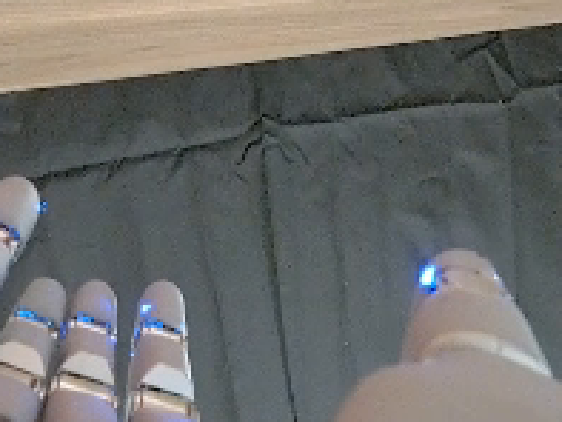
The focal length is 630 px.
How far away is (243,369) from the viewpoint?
86.1 centimetres

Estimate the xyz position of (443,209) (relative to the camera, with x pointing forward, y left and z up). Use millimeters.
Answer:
(993, -235, -5)

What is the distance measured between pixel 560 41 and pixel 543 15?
184mm

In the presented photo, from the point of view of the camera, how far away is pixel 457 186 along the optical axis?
39.40 inches

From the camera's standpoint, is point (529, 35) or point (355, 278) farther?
point (529, 35)

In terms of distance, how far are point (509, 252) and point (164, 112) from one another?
581mm

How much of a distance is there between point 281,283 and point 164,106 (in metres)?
0.27

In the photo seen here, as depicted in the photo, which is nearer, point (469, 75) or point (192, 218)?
point (192, 218)

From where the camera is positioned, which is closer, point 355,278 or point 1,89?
point 1,89

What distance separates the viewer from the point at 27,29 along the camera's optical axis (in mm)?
503

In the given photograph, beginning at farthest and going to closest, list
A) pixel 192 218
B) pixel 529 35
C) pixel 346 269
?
pixel 529 35 → pixel 346 269 → pixel 192 218

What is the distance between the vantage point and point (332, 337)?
919 millimetres

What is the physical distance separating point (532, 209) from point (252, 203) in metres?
0.47

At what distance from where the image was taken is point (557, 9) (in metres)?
0.89

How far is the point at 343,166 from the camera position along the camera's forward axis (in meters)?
0.92

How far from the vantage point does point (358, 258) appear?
3.068 ft

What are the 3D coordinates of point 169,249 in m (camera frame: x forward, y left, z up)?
(0.815, 0.149, -0.049)

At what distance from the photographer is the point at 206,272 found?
2.749 ft

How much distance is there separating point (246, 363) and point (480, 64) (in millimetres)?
534

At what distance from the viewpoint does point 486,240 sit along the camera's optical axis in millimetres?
1025

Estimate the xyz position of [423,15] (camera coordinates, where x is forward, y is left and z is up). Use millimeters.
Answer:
(757, -150, 193)

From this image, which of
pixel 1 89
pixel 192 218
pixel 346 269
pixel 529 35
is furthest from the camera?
pixel 529 35

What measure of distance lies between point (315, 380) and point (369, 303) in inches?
5.21
